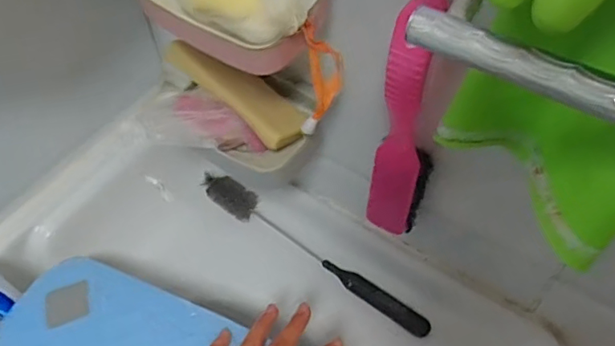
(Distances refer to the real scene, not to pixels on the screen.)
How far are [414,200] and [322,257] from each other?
0.154 m

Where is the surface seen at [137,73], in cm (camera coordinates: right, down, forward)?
(-17.5, -10.2, 58.7)

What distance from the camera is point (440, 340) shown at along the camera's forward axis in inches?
21.47

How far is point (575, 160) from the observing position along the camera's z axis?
27.4 cm

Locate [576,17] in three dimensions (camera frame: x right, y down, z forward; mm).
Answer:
(82, -47, 179)

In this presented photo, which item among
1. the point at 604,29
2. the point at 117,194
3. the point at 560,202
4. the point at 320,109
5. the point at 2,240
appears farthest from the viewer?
the point at 117,194

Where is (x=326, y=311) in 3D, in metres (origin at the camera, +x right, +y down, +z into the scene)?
(0.019, 0.139, 0.570)

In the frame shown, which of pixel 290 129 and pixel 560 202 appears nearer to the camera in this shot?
pixel 560 202

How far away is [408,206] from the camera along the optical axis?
48.6 centimetres

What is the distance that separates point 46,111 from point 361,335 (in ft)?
1.226

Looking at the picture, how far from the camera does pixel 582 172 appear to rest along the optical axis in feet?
0.878

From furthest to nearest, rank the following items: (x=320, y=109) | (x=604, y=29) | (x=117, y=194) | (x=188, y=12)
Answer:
(x=117, y=194) → (x=320, y=109) → (x=188, y=12) → (x=604, y=29)

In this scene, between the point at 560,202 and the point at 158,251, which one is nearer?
the point at 560,202

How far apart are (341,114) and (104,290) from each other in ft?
0.856

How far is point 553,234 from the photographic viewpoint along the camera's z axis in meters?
0.277

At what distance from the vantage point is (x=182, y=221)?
623 millimetres

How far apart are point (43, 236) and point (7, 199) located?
0.170 feet

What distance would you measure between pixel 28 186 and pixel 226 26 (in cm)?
30.9

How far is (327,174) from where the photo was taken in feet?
1.930

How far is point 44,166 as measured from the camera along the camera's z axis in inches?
21.73

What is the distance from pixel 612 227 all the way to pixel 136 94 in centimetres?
47.3

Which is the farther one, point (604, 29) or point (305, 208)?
point (305, 208)

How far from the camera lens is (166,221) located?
2.032 feet
